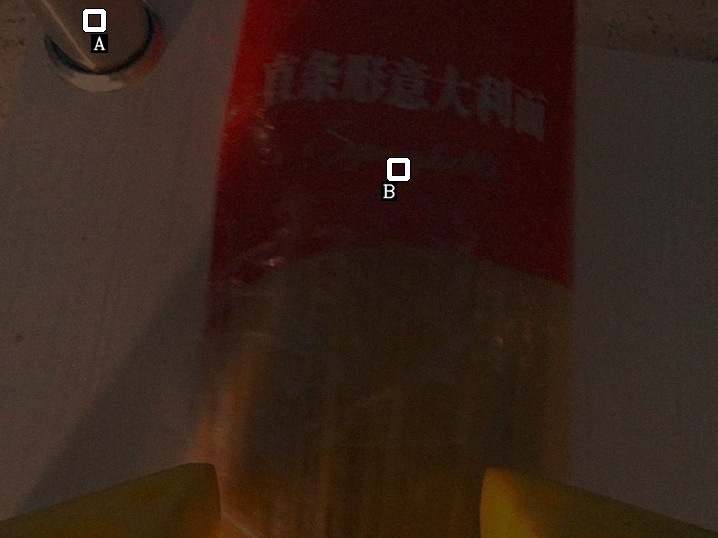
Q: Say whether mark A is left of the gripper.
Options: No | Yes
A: Yes
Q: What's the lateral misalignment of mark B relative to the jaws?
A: Right by 1.0 cm
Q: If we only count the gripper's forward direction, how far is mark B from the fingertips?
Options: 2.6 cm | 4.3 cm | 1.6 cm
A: 4.3 cm
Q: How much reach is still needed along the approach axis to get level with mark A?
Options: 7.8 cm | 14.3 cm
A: 7.8 cm
